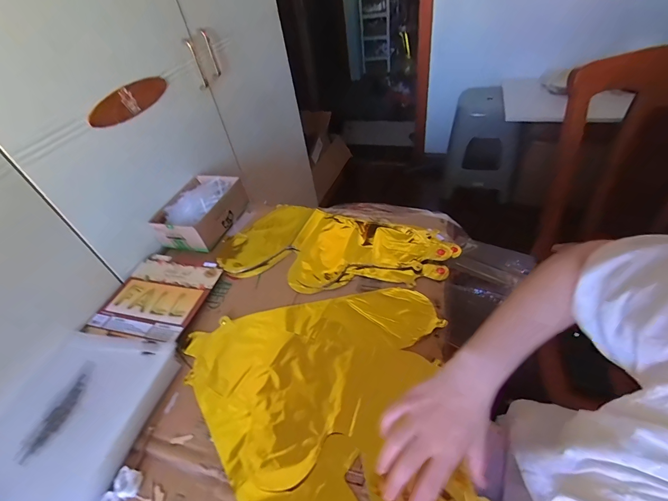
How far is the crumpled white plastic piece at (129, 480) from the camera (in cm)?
38.7
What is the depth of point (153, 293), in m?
0.587
